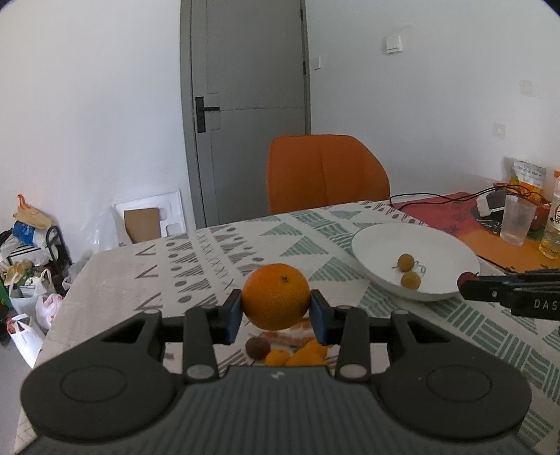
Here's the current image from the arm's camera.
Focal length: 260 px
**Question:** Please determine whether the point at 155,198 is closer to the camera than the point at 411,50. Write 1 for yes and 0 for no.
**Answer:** 0

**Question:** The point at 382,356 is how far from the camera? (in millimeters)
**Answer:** 228 millimeters

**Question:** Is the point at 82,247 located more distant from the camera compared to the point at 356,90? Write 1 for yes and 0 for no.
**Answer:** 1

